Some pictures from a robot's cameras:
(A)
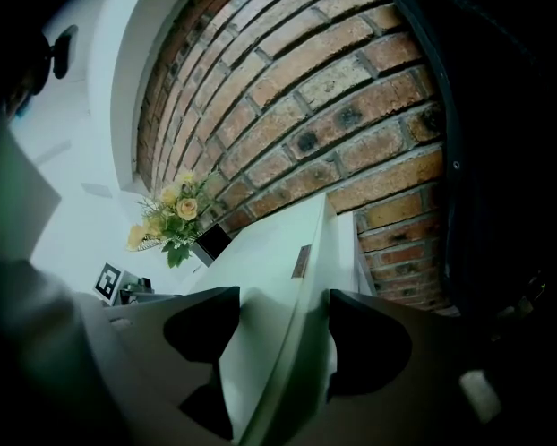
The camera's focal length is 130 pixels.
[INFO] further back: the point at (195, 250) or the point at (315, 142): The point at (195, 250).
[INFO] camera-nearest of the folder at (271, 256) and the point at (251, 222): The folder at (271, 256).
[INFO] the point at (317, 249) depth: 4.2 in.
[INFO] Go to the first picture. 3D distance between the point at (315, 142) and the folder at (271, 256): 7.5 in.
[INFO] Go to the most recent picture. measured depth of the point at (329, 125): 6.8 in.
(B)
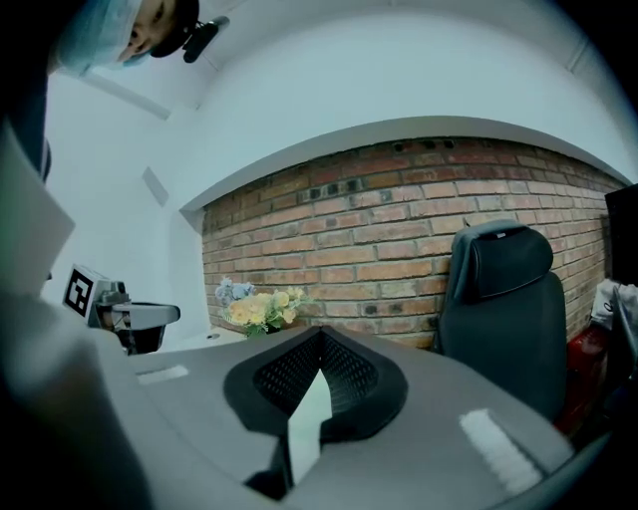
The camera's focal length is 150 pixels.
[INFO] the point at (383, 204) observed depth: 17.4 in.
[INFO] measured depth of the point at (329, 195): 19.7 in.
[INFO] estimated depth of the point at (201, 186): 21.0 in.
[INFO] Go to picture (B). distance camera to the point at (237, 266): 25.0 in.
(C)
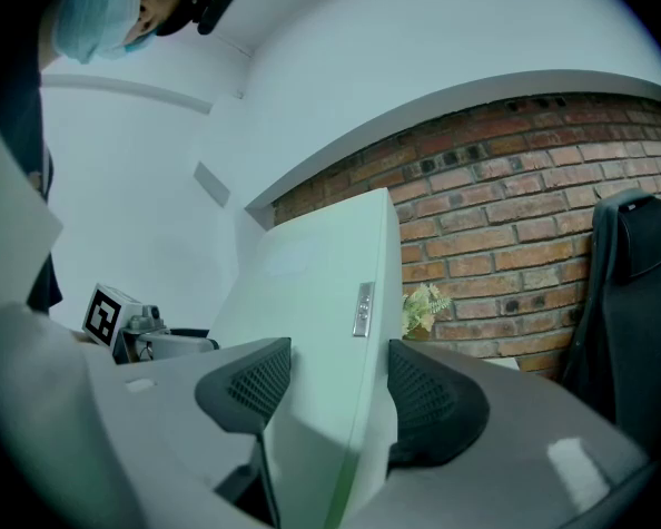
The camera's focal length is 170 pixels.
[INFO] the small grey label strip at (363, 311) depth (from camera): 4.0 in.
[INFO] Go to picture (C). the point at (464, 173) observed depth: 13.0 in.
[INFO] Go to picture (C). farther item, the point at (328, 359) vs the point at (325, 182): The point at (325, 182).
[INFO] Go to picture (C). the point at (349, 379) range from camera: 3.2 in.
